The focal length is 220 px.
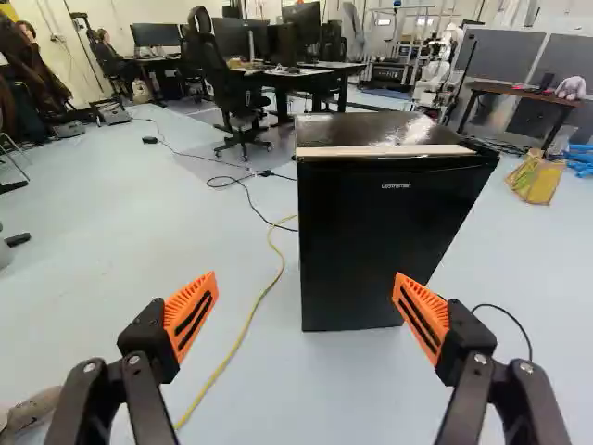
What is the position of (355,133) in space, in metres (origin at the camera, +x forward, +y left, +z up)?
(0.619, -0.139, 0.272)

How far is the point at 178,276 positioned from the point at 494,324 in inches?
63.58

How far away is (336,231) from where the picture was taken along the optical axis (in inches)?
24.04

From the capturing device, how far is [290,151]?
2.630 m

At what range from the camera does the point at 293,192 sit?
1916 mm

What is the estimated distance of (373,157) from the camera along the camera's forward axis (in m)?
0.500

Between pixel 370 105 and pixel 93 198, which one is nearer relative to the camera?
pixel 93 198

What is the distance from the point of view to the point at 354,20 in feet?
17.494

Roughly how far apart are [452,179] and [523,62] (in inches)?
127.34

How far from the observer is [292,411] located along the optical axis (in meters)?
0.768

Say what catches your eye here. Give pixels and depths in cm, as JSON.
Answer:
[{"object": "fridge", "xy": [384, 241], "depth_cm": 64.2}, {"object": "office chair", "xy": [236, 88], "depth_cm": 187.4}]

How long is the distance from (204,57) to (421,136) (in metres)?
2.039

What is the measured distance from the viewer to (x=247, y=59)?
241.5 cm

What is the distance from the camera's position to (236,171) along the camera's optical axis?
2.197 m

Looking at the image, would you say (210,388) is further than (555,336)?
No

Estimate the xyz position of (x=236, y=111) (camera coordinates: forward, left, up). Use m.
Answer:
(2.034, 0.637, 1.103)

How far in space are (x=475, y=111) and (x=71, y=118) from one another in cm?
595.3

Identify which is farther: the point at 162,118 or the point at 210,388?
the point at 162,118
